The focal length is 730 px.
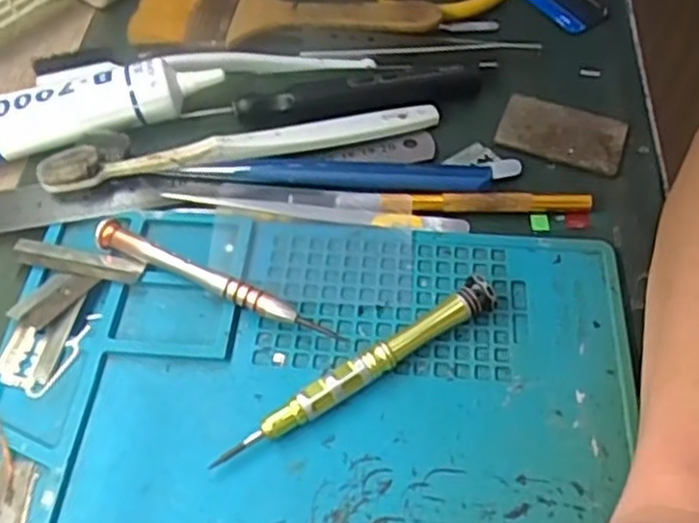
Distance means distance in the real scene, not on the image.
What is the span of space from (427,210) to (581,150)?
86 millimetres

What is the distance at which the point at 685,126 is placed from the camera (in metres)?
0.401

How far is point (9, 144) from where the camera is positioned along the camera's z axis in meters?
0.342

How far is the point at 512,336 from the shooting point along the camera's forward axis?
297 millimetres

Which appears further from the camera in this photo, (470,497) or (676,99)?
(676,99)

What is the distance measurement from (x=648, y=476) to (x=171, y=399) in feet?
0.566

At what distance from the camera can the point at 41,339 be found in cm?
29.4

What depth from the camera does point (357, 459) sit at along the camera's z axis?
0.271 m

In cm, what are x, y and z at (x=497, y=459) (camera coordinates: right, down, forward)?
(5.5, 7.3, 27.0)

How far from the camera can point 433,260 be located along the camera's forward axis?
1.044 ft

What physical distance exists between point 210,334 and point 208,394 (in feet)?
0.079

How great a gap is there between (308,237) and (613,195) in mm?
144

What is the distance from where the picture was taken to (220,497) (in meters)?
0.265

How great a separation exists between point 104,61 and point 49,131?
0.188 ft

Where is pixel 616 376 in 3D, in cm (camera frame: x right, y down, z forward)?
(10.5, 4.5, 28.5)

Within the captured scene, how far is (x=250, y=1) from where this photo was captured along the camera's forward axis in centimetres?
41.1

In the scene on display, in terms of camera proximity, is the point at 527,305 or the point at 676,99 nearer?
the point at 527,305

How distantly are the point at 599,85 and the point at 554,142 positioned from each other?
5.4 centimetres

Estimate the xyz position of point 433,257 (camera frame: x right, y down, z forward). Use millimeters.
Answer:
(37, -2, 319)

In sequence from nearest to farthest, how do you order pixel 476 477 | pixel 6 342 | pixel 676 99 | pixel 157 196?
pixel 476 477
pixel 6 342
pixel 157 196
pixel 676 99

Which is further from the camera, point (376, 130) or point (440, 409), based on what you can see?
point (376, 130)

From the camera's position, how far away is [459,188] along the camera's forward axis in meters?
0.331

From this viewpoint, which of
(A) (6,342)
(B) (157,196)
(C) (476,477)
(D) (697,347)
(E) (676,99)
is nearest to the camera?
(D) (697,347)
